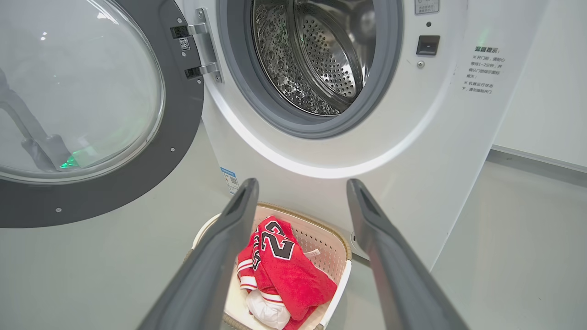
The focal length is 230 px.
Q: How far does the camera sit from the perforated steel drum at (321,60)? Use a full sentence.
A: Along the camera's viewing axis, the perforated steel drum at (321,60) is 71.5 cm out.
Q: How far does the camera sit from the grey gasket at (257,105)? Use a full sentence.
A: The range from the camera to the grey gasket at (257,105) is 45.2 cm.
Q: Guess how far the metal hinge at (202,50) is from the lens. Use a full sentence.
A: The range from the camera to the metal hinge at (202,50) is 42.7 cm.
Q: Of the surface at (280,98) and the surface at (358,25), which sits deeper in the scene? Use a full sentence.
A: Given the surface at (280,98) and the surface at (358,25), the farther one from the lens is the surface at (358,25).
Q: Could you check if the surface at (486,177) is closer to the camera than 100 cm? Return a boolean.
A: True
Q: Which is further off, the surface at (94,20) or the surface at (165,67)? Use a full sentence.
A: In this photo, of the surface at (94,20) and the surface at (165,67), the more distant one is the surface at (165,67).
